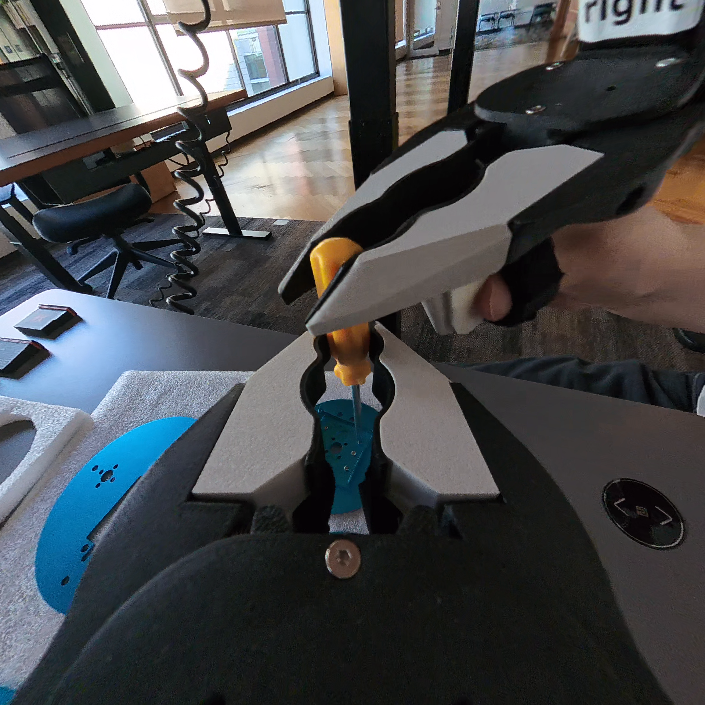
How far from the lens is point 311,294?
1.559m

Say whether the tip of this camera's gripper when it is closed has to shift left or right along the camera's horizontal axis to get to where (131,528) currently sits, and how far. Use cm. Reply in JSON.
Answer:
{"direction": "left", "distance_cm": 4.3}

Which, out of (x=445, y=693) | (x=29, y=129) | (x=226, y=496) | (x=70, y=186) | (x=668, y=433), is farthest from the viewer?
(x=29, y=129)

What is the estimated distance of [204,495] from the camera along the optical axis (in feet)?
0.210

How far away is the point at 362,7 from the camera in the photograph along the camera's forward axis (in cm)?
37.7

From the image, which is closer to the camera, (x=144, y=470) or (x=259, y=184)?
(x=144, y=470)

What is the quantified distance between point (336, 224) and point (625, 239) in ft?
0.411

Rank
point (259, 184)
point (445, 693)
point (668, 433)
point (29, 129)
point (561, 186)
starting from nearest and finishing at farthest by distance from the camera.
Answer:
point (445, 693) < point (561, 186) < point (668, 433) < point (29, 129) < point (259, 184)

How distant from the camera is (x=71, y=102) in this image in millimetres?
1501

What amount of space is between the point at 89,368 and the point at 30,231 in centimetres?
309.3

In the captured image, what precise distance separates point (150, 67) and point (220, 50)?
1.162 m

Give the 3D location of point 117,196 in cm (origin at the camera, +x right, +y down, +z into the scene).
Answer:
(-120.1, -79.8, 151.0)

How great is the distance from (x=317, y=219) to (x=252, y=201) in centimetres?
81.3

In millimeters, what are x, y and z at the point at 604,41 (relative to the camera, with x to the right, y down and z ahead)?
(99, -122, 116)

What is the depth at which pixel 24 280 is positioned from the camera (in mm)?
2042

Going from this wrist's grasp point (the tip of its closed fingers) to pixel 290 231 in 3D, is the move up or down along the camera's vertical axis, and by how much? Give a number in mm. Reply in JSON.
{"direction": "up", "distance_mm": 825}

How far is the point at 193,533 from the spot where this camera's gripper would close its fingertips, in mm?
112

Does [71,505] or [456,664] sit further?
[71,505]

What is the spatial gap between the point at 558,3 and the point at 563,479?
7.755m

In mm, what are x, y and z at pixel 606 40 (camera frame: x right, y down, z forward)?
(99, -122, 116)

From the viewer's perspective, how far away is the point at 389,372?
0.099m

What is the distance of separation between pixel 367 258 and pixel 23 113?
2411 mm

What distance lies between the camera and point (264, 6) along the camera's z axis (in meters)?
4.038

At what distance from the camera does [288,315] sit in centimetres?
144.4

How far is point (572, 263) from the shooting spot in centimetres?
13.1

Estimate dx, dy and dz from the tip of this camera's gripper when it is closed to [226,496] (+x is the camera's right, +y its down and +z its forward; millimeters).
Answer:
(-27, 45, -89)
